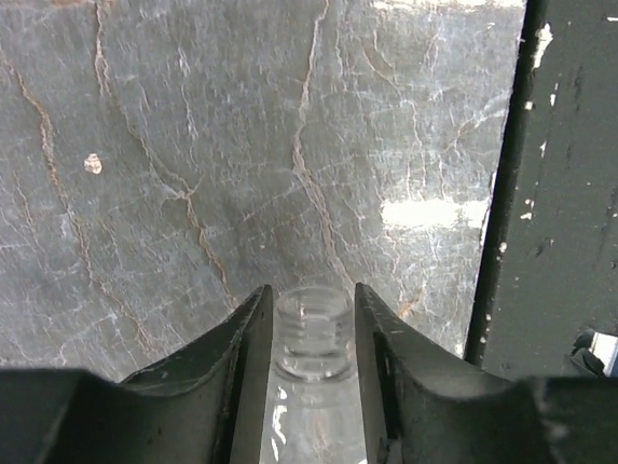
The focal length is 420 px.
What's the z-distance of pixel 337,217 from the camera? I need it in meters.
0.163
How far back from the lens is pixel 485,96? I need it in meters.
0.145
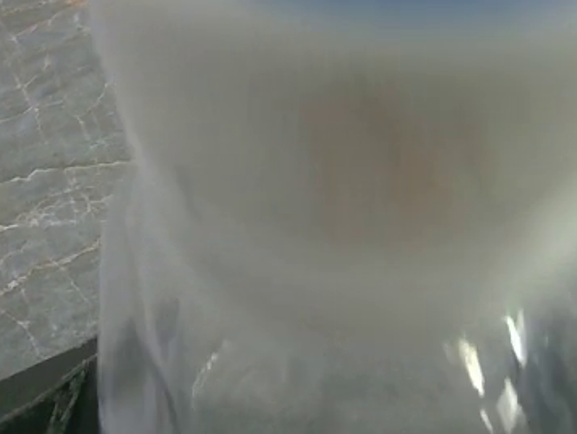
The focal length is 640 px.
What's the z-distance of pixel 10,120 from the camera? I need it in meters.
0.283
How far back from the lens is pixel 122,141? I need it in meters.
0.278
